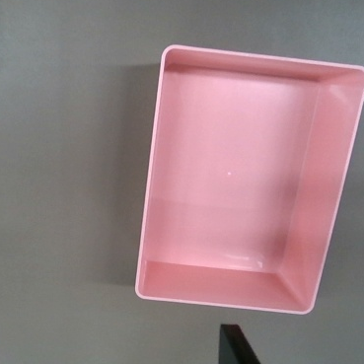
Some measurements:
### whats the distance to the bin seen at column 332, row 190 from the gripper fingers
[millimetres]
419

